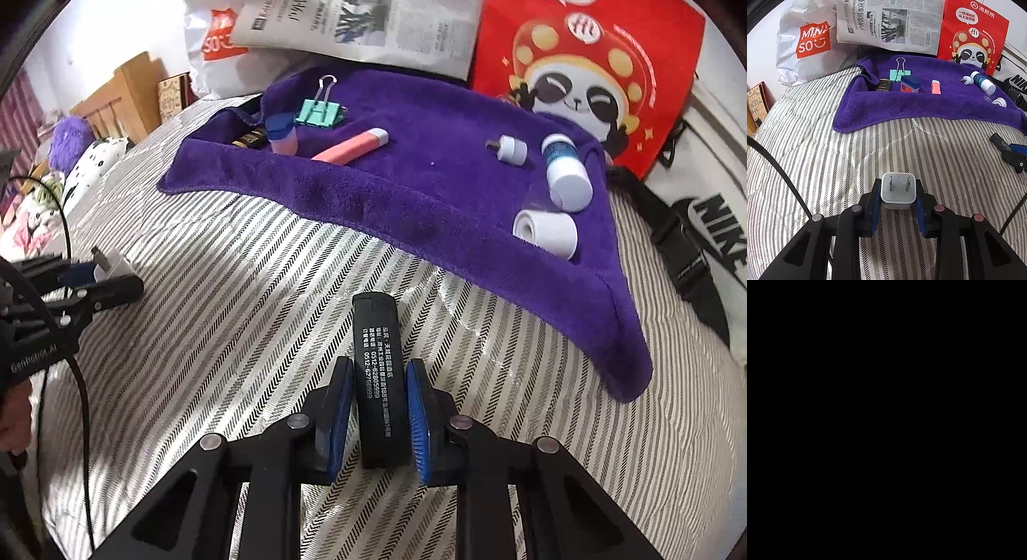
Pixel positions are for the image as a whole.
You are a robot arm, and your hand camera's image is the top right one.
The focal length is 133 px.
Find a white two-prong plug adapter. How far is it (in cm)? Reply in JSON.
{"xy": [899, 190], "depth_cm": 9.7}
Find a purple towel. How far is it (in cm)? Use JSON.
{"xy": [921, 103], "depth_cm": 16.8}
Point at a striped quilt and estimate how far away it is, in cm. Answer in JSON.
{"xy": [861, 155], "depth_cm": 14.6}
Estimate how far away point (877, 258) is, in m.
0.085
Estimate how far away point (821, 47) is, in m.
0.186
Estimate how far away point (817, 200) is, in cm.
11.0
